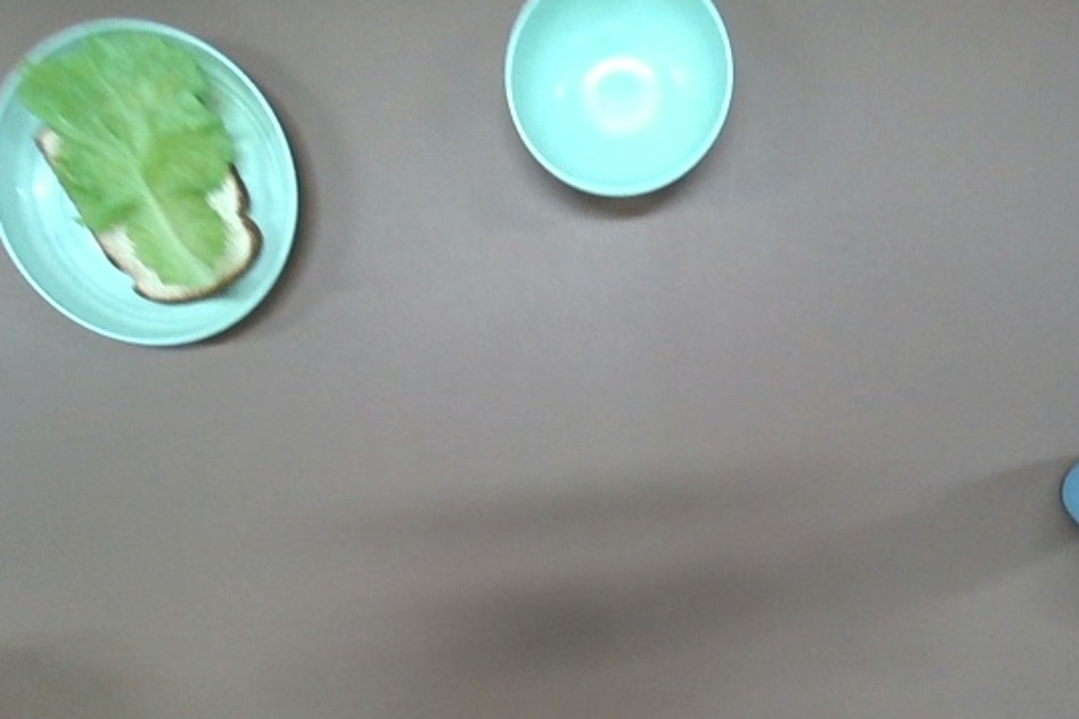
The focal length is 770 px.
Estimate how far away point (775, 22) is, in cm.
49.4
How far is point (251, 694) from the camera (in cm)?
57.9
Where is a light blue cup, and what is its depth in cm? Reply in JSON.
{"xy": [616, 64], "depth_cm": 49.5}
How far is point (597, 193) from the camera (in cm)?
51.4
